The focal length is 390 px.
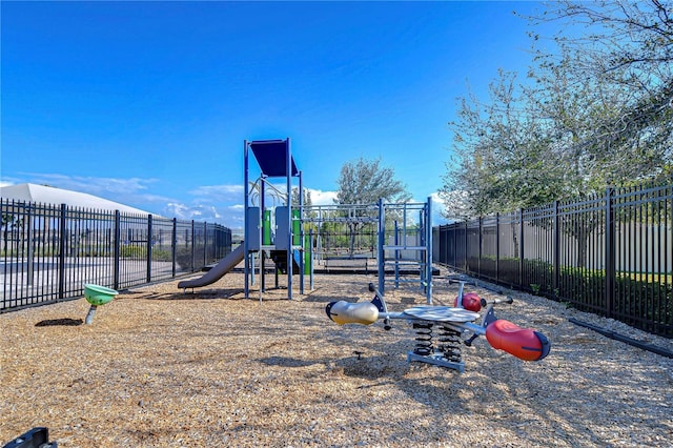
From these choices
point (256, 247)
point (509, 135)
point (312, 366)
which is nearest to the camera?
point (312, 366)

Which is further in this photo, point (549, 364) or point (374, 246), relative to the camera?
point (374, 246)

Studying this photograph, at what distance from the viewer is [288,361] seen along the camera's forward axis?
4203 millimetres

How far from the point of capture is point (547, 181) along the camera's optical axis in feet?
35.3

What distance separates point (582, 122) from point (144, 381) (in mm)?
10328

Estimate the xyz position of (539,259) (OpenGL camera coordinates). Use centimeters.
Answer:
(472, -82, -907)

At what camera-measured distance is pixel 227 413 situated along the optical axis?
2938 millimetres

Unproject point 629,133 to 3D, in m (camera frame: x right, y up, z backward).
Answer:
(5.14, 1.60, -6.87)

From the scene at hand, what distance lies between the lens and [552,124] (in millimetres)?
10680

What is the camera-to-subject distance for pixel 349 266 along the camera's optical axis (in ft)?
56.1

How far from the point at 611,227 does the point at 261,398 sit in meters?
6.17

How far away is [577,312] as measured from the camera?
705cm

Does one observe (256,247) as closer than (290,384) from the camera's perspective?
No

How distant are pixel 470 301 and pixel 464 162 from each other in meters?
14.1

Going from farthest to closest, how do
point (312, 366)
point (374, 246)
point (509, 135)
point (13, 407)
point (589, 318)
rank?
1. point (374, 246)
2. point (509, 135)
3. point (589, 318)
4. point (312, 366)
5. point (13, 407)

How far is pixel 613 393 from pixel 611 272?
3.62 metres

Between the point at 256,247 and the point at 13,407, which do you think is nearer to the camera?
the point at 13,407

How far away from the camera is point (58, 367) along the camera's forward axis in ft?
13.3

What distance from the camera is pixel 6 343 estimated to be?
16.2 feet

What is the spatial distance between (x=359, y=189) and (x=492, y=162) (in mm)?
15181

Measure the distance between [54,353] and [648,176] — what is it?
1029 cm

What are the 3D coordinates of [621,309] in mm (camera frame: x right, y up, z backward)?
(4397, -1320, -6027)

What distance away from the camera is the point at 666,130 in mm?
6754
